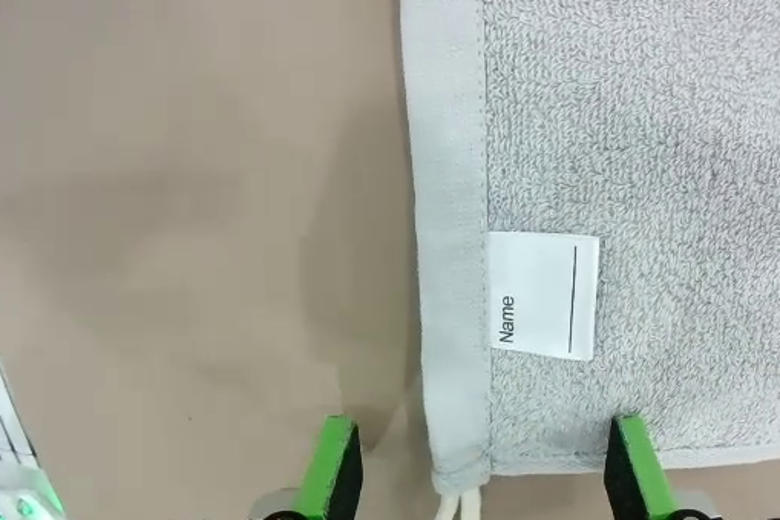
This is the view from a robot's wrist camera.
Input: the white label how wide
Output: 27 mm
